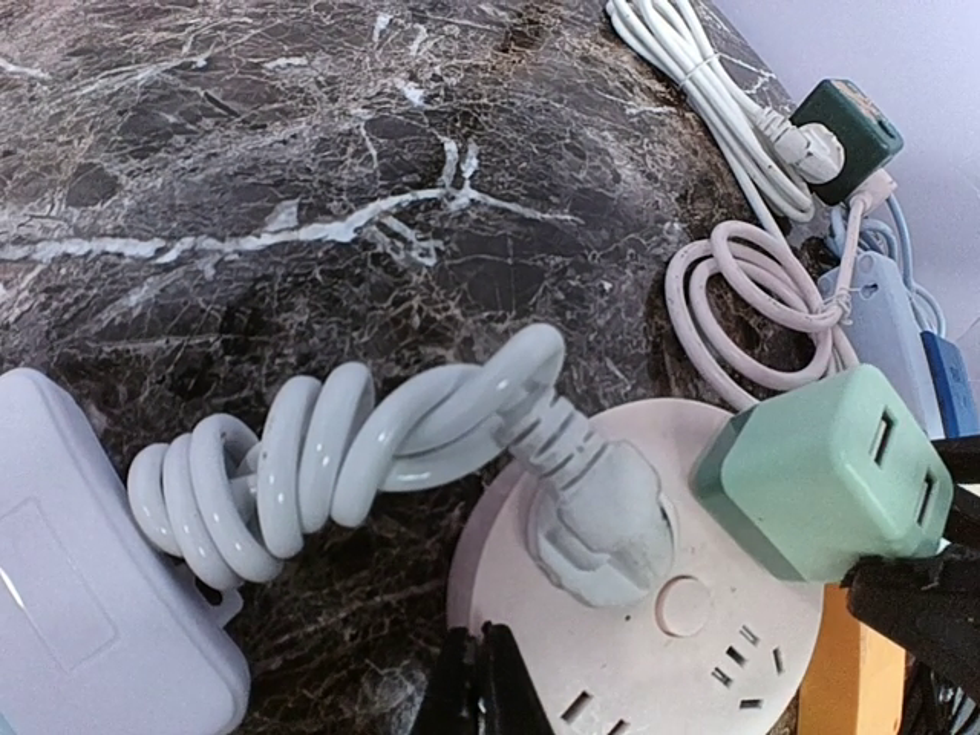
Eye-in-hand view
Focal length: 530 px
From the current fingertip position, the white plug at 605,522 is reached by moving two centimetres right, three centimetres up and one centimetre forward.
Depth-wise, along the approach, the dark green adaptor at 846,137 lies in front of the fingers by twenty centimetres.
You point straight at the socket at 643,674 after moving three centimetres right and two centimetres down.
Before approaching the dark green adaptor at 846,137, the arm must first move twenty centimetres right and eleven centimetres up.
